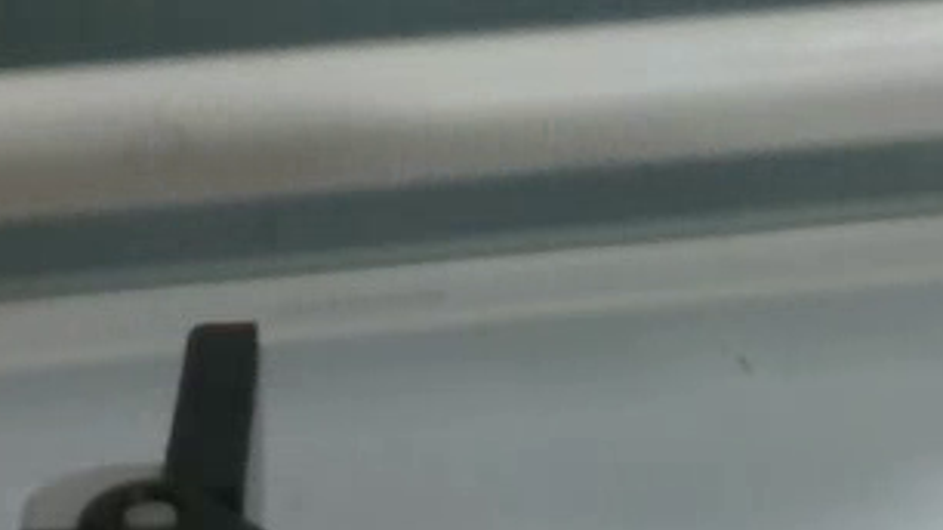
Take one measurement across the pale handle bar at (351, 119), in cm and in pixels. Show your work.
Physical size ~ 2.3 cm
Edges: (345, 47), (357, 189)
Size in the image = sqrt((357 - 345)**2 + (189 - 47)**2) = 143 px
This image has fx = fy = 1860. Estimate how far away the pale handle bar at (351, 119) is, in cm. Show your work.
Distance from the camera = focal length * physical size / size in the image = 1860 * 2.3 / 143 = 29.9 cm
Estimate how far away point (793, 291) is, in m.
0.549
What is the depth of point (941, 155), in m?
0.493
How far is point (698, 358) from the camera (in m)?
0.555
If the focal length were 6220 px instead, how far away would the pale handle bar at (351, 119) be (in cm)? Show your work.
Distance from the camera = focal length * physical size / size in the image = 6220 * 2.3 / 143 = 100.0 cm
